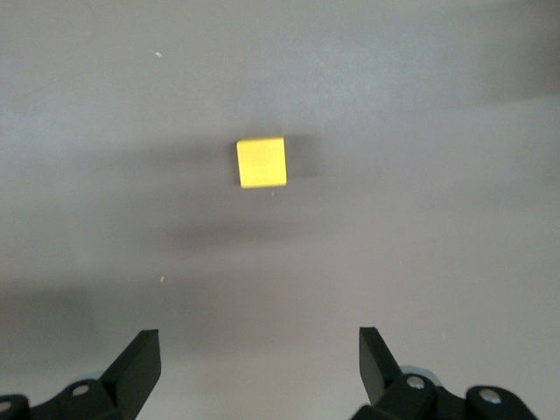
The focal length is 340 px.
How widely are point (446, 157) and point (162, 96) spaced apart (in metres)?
0.340

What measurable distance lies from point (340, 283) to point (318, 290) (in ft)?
0.099

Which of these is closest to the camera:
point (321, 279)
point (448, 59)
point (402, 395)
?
point (402, 395)

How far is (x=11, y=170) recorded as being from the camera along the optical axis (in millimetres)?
415

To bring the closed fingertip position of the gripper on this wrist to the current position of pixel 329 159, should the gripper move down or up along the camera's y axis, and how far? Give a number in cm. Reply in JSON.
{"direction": "up", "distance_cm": 12.1}

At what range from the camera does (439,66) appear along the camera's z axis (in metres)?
0.372

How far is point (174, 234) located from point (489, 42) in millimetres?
427

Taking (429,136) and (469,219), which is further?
(469,219)

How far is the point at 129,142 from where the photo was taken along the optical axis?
0.403m

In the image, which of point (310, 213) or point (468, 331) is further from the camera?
point (468, 331)

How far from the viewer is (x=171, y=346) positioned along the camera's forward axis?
0.478 meters

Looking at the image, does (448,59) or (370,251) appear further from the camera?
(370,251)

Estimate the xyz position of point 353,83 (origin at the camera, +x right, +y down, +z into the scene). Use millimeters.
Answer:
(81, -144, 379)

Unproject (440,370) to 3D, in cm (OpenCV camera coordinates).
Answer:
(22.6, 22.7, 47.9)

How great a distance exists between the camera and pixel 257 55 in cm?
37.4

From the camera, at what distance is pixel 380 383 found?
4.59 inches

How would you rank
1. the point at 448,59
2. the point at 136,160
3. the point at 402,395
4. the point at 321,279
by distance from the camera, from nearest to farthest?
1. the point at 402,395
2. the point at 448,59
3. the point at 136,160
4. the point at 321,279

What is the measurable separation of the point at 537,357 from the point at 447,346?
0.128 metres

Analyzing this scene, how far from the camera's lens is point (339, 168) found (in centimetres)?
40.6

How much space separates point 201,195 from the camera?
0.418 m

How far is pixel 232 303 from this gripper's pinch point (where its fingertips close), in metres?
0.306

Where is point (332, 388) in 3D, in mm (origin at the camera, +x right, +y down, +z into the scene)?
(73, 259, 491)

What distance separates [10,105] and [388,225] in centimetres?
47.4

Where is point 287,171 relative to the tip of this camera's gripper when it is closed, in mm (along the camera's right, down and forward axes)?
(17, -108, 244)

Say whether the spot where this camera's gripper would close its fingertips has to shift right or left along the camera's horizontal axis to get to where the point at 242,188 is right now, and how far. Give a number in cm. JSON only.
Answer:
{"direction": "left", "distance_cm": 3.7}

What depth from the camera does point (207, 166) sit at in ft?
1.341

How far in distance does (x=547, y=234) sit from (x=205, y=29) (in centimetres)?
47.9
